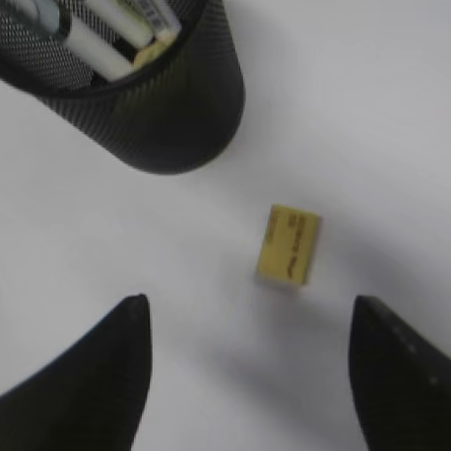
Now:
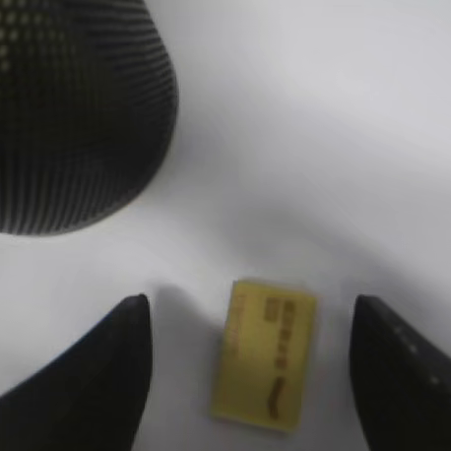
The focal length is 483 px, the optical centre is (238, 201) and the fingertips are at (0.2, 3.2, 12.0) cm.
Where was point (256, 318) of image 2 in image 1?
[283, 224]
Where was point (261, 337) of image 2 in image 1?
[285, 234]
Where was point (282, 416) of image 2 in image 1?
[294, 276]
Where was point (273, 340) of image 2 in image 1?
[292, 236]
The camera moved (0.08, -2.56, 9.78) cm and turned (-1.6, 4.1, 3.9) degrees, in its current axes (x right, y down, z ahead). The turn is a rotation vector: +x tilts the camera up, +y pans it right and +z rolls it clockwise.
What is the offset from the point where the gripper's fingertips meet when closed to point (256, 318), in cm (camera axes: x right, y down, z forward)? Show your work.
Match in image 1: (283, 224)
Lens distortion: small
Without the rotation = (283, 224) rotated by (1.6, -4.1, -3.9) degrees = (249, 209)
Disparity in y = 209 - 318 = -109 px
Pixels from centre = 209 - 201 = 8 px
Depth = (focal length * move down - pixels from centre * move ahead) / disparity = (483 * (-2.56) - 8 * 9.78) / (-109) = (-1236.48 - 78.24) / (-109) = -1314.72 / (-109) = 12.1 cm
Right of the camera = (x - centre x) * depth / focal length = (256 - 238) * 12.1 / 483 = 0.5 cm
Down from the camera = (y - centre y) * depth / focal length = (318 - 201) * 12.1 / 483 = 2.9 cm
Offset = (right, down, depth) - fingertips = (0.5, 2.9, 12.1) - (0.2, 3.2, 12.0) = (0.3, -0.3, 0.1) cm
Between the fingers? yes
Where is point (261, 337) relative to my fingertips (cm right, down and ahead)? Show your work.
Match in image 1: (285, 234)
Lens distortion: small
Without the rotation = (285, 234) rotated by (1.6, -4.1, -3.9) degrees = (252, 218)
Disparity in y = 218 - 337 = -119 px
Pixels from centre = 218 - 201 = 17 px
Depth = (focal length * move down - pixels from centre * move ahead) / disparity = (483 * (-2.56) - 17 * 9.78) / (-119) = (-1236.48 - 166.26) / (-119) = -1402.74 / (-119) = 11.8 cm
Right of the camera = (x - centre x) * depth / focal length = (261 - 238) * 11.8 / 483 = 0.6 cm
Down from the camera = (y - centre y) * depth / focal length = (337 - 201) * 11.8 / 483 = 3.3 cm
Offset = (right, down, depth) - fingertips = (0.6, 3.3, 11.8) - (0.2, 3.2, 12.0) = (0.4, 0.1, -0.2) cm
Between the fingers? yes
